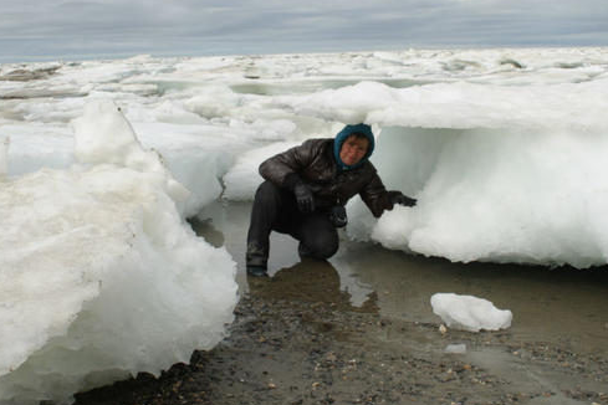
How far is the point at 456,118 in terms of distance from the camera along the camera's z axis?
11.4 ft

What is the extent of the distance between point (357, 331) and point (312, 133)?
5.74 meters

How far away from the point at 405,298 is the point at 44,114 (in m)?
8.05

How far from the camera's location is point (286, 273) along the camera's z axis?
12.4 ft

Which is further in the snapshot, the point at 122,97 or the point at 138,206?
the point at 122,97

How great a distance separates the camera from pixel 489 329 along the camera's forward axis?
9.28 ft

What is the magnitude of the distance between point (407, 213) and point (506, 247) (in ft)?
2.22

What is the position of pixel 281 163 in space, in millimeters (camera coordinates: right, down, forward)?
(-128, -229, 3933)

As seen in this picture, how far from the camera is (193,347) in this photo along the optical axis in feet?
7.82

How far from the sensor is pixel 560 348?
2.63 meters

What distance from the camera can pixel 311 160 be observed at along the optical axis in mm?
3920

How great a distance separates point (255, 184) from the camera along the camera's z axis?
18.5ft

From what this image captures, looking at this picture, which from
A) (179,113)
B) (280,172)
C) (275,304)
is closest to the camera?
(275,304)

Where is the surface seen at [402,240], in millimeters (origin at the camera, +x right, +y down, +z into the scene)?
(568, 217, 3914)

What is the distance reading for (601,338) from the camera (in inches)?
107

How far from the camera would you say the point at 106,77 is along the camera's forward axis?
20028mm

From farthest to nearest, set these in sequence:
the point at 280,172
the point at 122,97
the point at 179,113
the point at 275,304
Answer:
the point at 122,97, the point at 179,113, the point at 280,172, the point at 275,304

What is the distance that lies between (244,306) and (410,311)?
0.77 meters

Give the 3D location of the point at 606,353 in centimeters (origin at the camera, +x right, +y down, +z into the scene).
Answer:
(115, 57, 257)

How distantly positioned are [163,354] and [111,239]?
1.38 ft

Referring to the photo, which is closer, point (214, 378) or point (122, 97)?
point (214, 378)

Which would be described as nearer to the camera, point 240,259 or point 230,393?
point 230,393

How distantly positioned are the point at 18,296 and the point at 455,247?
2.20m
